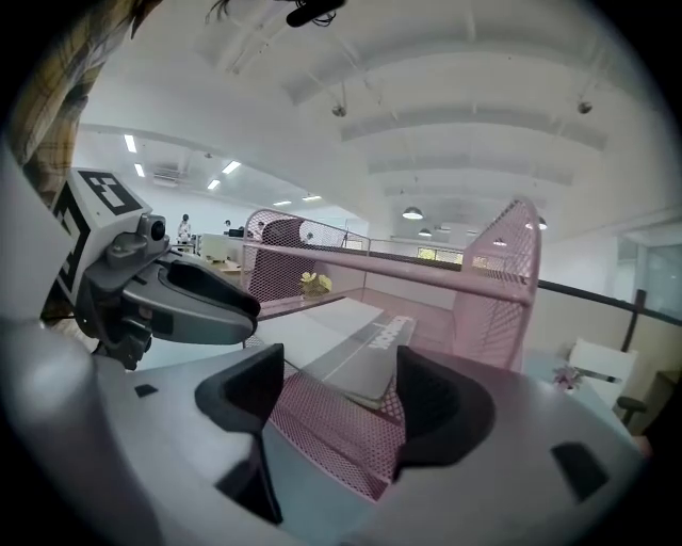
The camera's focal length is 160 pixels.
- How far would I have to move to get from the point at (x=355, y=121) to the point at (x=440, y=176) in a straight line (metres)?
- ~2.47 metres
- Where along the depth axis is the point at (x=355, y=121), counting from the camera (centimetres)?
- ~245 centimetres
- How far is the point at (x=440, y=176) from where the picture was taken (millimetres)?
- ~3361 millimetres
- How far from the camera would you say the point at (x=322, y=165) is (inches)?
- ~117 inches
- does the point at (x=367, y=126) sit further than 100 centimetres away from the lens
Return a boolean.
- true
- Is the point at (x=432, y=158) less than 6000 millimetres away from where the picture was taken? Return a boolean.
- true
